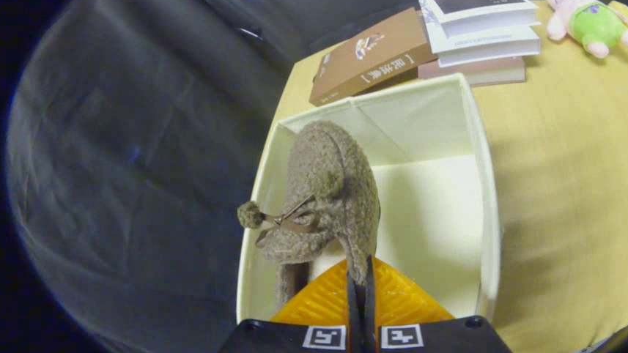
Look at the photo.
Operator: From this vantage point, how far off is the brown book at (372, 58)? (in millimeters)
Robot: 365
Operator: I'd like the distance from the camera to the spot at (437, 143). (in millimeters)
Robot: 230
Operator: quick q: the spot at (415, 332) farther from cam than the spot at (528, 25)? Yes or no?
Robot: No
Operator: If I'm looking through this camera, how far away is the spot at (522, 263)? (in millimeters)
Robot: 173
Operator: Judging by depth only, is the spot at (390, 132) nearer to the viewer than the spot at (193, 43)? Yes or no?
Robot: Yes
